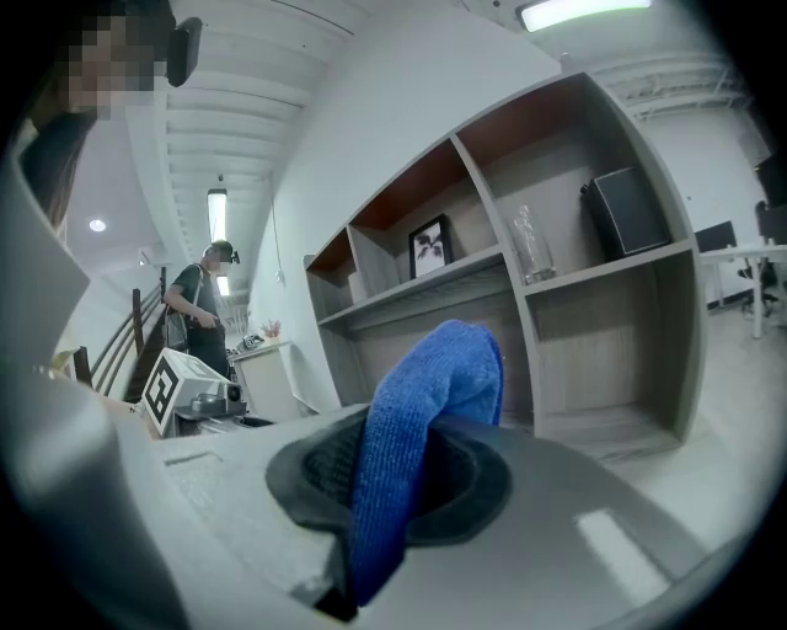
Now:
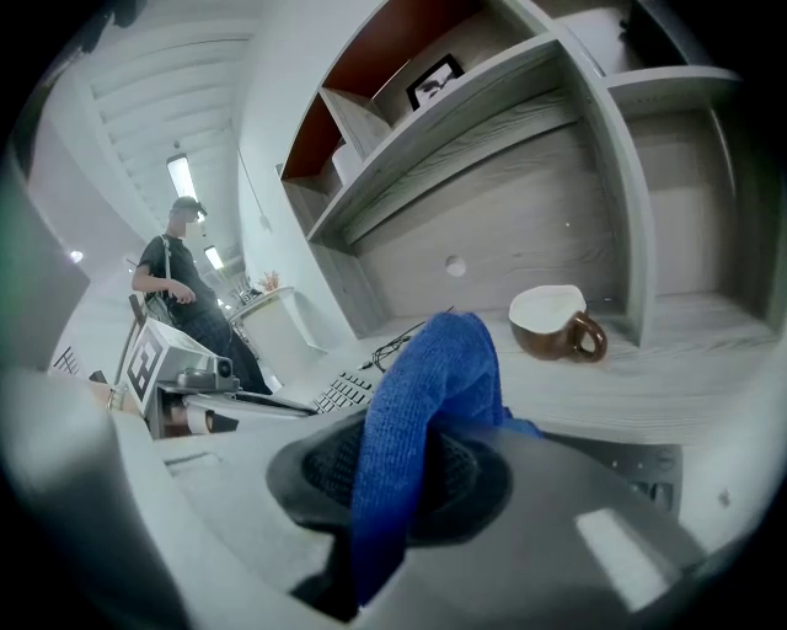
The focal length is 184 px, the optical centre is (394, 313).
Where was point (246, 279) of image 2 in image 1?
[246, 312]
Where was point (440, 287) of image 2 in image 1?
hidden
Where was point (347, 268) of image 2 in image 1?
[345, 350]
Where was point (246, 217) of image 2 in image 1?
[264, 262]
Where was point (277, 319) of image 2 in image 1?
[272, 368]
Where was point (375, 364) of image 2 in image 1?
hidden
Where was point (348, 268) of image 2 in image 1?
[346, 350]
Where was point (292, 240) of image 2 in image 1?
[302, 306]
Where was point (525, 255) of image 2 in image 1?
hidden
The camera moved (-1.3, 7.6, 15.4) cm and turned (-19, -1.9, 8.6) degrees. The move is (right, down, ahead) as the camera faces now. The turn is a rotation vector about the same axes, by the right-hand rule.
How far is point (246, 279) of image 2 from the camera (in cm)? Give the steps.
Same point in image 1: (246, 312)
Lens distortion: too large to triangulate
Depth ≈ 364.2 cm
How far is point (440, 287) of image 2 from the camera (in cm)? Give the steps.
Same point in image 1: hidden, so can't triangulate
Depth ≈ 44.7 cm
